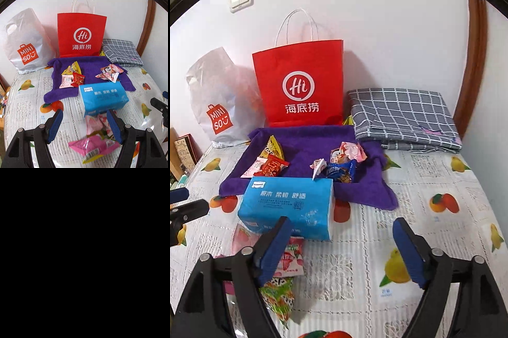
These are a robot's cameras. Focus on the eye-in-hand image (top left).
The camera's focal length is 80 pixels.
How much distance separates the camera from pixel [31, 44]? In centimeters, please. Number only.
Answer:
24.9
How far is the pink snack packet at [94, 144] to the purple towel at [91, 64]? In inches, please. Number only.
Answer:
14.7
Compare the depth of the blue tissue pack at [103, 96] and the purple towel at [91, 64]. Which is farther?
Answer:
purple towel
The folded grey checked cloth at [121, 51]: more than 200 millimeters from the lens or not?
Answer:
Yes.
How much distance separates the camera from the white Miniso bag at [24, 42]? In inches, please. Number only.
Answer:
8.9
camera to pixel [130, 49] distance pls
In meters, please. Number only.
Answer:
0.512
